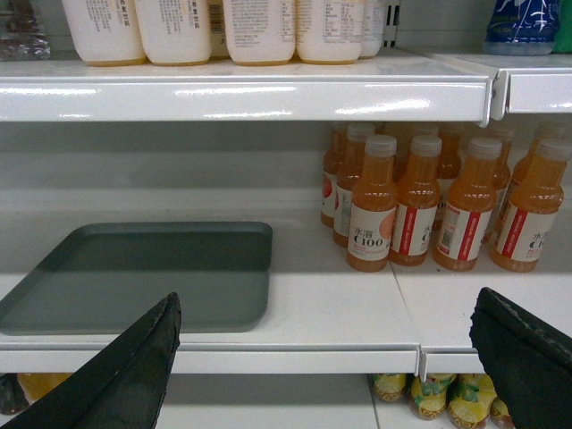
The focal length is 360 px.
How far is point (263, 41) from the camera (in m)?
0.311
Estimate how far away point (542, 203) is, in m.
0.487
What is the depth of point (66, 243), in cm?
58.5
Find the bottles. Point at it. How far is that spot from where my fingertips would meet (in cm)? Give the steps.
Where the fingertips would meet: pixel (323, 301), depth ~ 10.1 cm
Bottles: pixel (421, 210), depth ~ 50.4 cm
Forward = object depth - fingertip depth = 50.4 - 10.1 = 40.3 cm
Right of the fingertips ~ 17.4 cm
Down from the fingertips ~ -3.8 cm
Distance = sqrt(forward**2 + right**2 + down**2) = sqrt(40.3**2 + 17.4**2 + (-3.8)**2) = 44.1 cm
